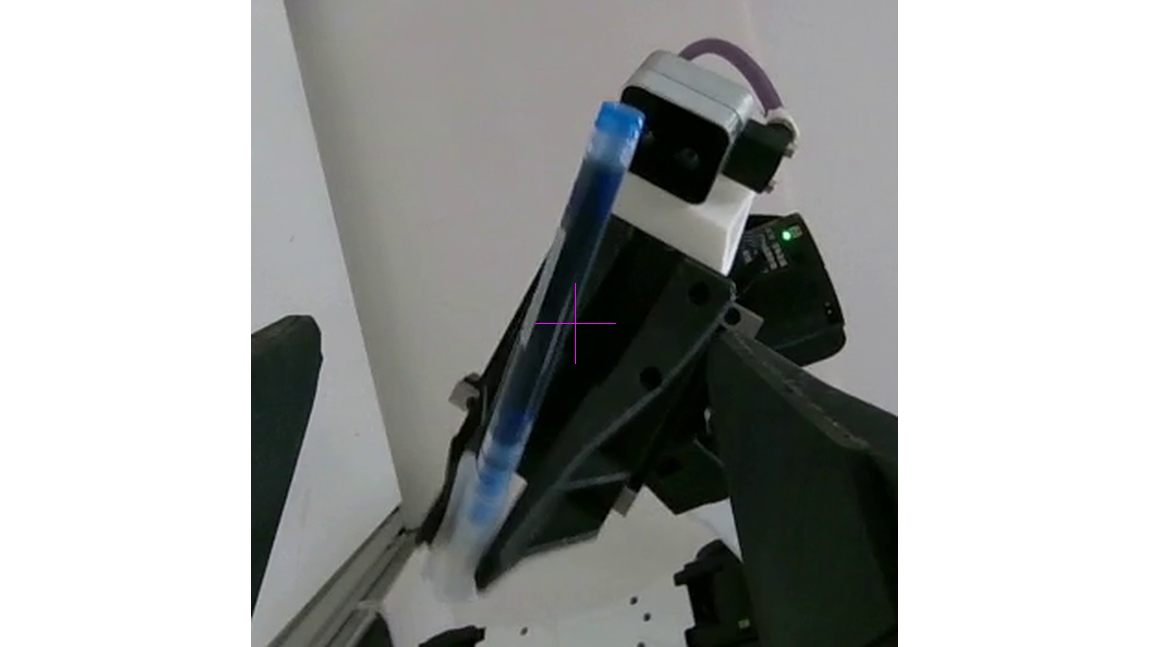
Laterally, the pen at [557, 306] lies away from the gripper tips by 1.0 cm right.
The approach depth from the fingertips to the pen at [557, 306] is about 1.0 cm.
